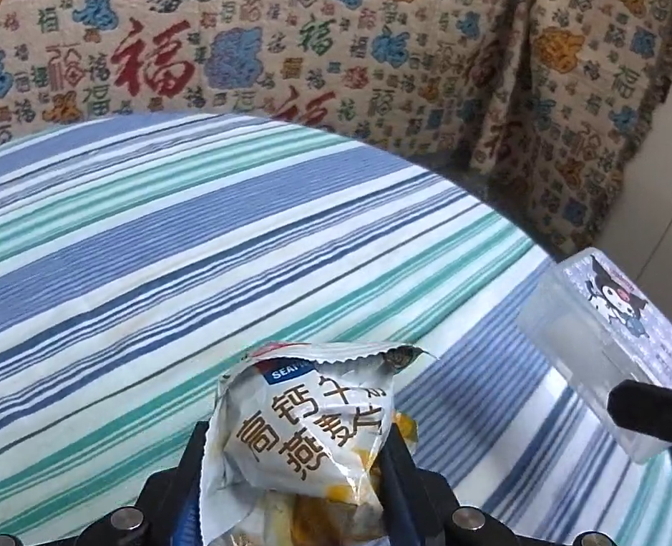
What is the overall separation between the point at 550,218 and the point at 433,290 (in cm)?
65.0

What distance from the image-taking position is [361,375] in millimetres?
105

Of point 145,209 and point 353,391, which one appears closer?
point 353,391

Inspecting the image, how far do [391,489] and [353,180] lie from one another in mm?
289

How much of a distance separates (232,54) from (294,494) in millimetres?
608

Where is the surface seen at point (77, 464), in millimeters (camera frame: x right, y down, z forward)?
(-103, 75, 142)

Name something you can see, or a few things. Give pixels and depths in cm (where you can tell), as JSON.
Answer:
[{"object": "striped round table", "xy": [48, 313], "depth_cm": 19.5}, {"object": "box", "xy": [614, 340]}]

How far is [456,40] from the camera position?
0.700m

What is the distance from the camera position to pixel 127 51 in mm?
486

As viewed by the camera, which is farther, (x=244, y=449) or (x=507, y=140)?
(x=507, y=140)

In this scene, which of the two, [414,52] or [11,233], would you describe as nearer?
[11,233]

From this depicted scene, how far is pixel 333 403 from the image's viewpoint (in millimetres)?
97

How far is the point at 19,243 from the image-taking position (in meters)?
0.232

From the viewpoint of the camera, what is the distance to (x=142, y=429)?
0.162 meters

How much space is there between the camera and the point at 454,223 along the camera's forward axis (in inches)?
12.87

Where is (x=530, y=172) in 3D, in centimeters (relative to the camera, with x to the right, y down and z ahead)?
(38.8, -20.6, 80.5)

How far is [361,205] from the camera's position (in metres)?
0.323

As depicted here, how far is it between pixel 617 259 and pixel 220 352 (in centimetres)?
77.7
